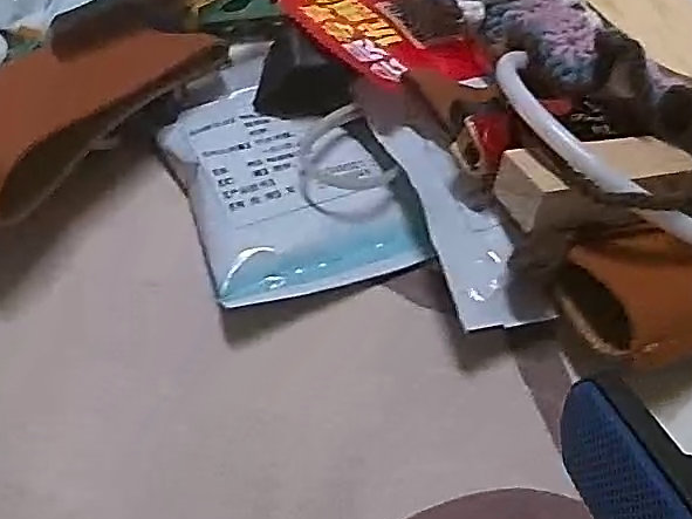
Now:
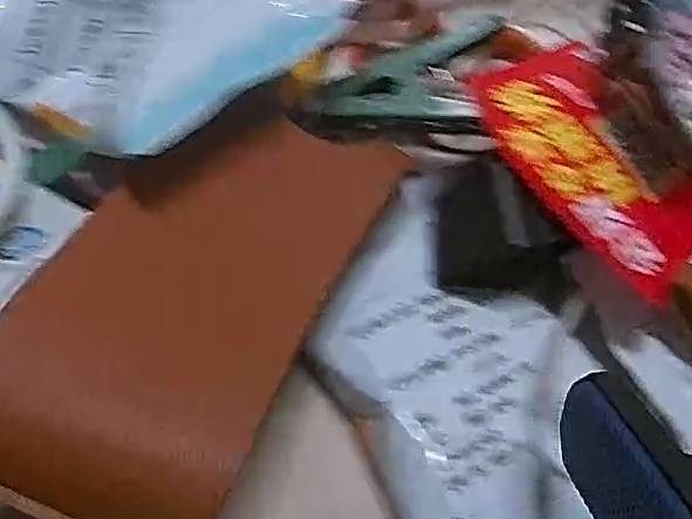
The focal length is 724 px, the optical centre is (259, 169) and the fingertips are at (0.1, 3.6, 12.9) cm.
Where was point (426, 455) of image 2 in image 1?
[218, 190]
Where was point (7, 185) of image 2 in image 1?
out of view
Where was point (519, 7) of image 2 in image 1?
out of view
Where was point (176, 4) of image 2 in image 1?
out of view
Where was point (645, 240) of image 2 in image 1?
[397, 63]
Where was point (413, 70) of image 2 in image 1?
out of view
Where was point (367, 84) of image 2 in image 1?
[229, 3]
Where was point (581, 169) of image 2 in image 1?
[355, 25]
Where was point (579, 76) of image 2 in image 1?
out of view
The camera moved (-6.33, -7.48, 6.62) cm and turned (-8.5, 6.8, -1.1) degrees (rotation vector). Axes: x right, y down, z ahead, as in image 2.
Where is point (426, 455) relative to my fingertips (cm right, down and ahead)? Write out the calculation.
Same point in image 1: (218, 190)
Lens distortion: large, but it mostly cancels out here
Without the rotation = (218, 190) rotated by (8.5, -6.8, 1.1) degrees = (131, 80)
Shift in y = 80 − 455 = -375 px
Pixels from centre = 80 − 169 = -89 px
Depth = (focal length × move down − pixels from centre × move ahead) / shift = (724 × (-7.48) − (-89) × 6.62) / (-375) = (-5415.52 − (-589.18)) / (-375) = -4826.34 / (-375) = 12.9 cm
Right of the camera ≈ 3.2 cm
Down from the camera ≈ 5.5 cm
Offset = (right, down, depth) − fingertips = (3.2, 5.5, 12.9) − (0.1, 3.6, 12.9) = (3.1, 1.9, 0.0) cm
Between the fingers? maybe
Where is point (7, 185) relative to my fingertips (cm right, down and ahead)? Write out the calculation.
Same point in image 1: out of view, so can't triangulate
Depth by eye ≈ 14.1 cm
Right of the camera ≈ -5.1 cm
Down from the camera ≈ 0.3 cm
Offset = (right, down, depth) − fingertips = (-5.1, 0.3, 14.1) − (0.1, 3.6, 12.9) = (-5.2, -3.3, 1.2) cm
Between the fingers? no
